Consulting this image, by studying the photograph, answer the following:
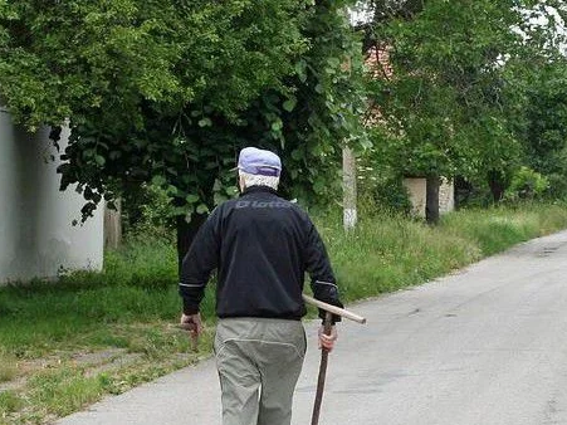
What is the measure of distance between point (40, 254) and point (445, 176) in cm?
1681

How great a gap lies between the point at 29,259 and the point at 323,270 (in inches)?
482

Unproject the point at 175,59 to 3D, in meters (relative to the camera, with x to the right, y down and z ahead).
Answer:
(-1.01, -1.43, 11.68)

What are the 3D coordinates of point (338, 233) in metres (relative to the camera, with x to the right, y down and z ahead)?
(1.09, 0.41, 24.57)

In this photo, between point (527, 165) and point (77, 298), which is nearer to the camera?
point (77, 298)

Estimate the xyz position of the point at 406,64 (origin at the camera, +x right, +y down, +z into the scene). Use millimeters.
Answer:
(2187, -2623, 22032)

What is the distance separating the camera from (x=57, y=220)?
1921cm

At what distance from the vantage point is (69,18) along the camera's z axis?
11.1m

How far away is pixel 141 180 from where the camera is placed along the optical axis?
14.7 m

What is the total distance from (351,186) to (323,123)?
31.6 feet

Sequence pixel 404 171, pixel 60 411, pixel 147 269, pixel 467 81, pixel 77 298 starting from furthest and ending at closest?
pixel 404 171 → pixel 467 81 → pixel 147 269 → pixel 77 298 → pixel 60 411

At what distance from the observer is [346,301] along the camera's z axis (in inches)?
752

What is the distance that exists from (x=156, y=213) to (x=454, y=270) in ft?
35.1

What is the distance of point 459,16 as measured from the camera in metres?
19.6

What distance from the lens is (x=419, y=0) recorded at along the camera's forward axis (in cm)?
2173

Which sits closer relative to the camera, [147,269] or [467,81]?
[147,269]

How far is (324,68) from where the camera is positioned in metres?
14.3

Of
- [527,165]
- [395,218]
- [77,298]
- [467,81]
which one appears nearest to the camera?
[77,298]

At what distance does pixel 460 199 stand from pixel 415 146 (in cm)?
2937

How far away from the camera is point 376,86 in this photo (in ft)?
71.8

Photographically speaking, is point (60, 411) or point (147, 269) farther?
point (147, 269)

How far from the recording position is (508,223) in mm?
39155

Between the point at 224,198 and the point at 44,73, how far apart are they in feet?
10.7
